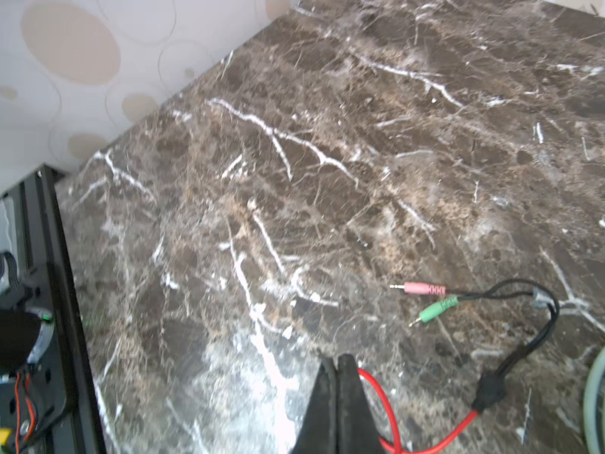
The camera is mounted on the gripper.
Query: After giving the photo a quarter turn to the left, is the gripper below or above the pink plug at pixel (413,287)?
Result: below
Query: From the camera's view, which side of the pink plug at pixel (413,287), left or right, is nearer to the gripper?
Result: left
